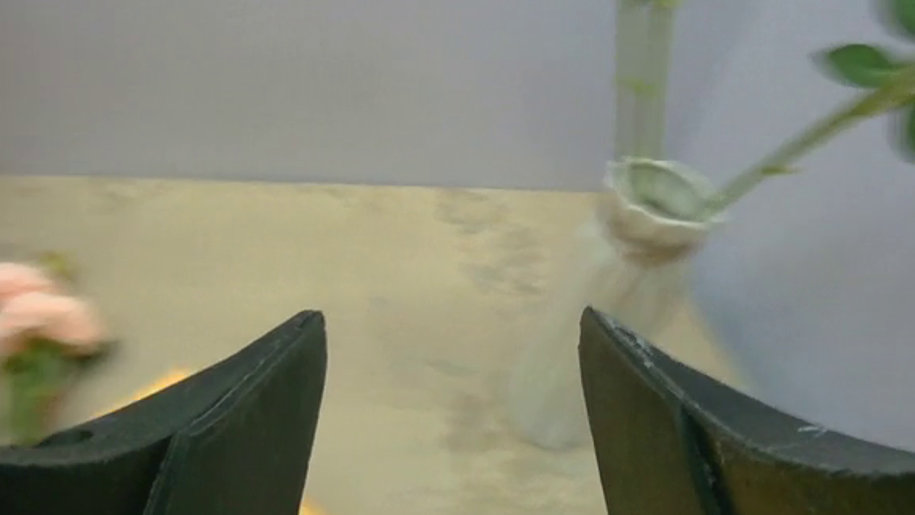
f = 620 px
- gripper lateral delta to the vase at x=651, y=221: Right: 12 cm.
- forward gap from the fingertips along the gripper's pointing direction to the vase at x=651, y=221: 16 cm.
